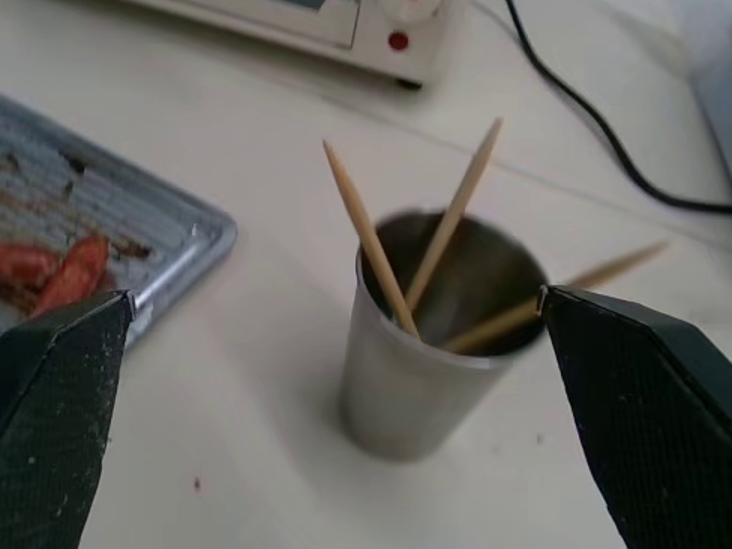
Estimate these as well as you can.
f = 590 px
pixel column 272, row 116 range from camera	37 centimetres
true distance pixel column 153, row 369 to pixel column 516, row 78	34 centimetres
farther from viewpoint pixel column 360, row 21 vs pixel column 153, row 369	pixel column 360, row 21
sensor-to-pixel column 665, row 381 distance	7 centimetres
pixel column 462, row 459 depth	24 centimetres
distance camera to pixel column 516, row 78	45 centimetres
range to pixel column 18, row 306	24 centimetres
